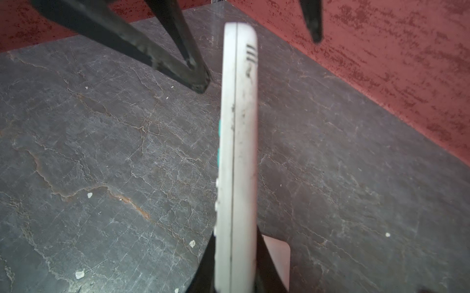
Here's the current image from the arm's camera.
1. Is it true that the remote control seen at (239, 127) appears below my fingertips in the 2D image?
No.
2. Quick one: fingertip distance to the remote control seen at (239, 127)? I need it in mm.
Roughly 63 mm.
